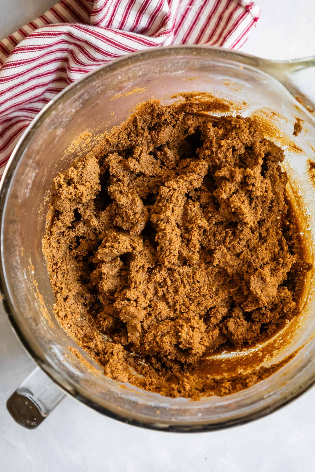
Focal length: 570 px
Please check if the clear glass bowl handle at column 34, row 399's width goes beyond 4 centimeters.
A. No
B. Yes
A
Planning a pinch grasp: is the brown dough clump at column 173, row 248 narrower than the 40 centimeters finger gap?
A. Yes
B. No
A
